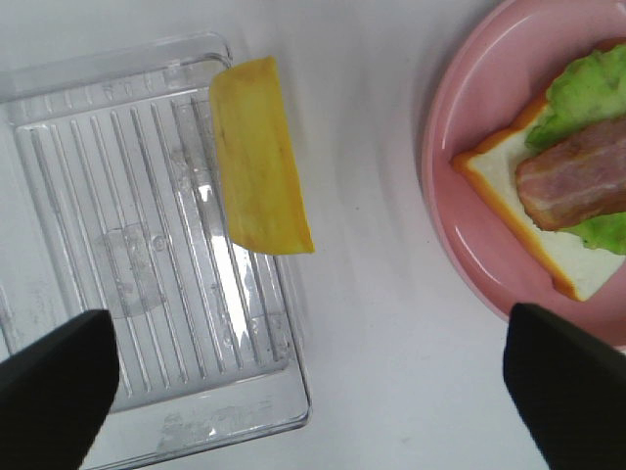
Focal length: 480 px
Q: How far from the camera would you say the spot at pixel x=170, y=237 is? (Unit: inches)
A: 10.9
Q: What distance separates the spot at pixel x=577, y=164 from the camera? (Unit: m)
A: 0.255
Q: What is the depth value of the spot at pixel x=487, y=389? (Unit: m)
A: 0.303
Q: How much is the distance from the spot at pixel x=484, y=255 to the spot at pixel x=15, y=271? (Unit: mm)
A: 268
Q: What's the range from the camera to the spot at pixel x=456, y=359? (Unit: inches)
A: 11.8
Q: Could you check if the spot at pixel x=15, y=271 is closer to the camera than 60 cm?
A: yes
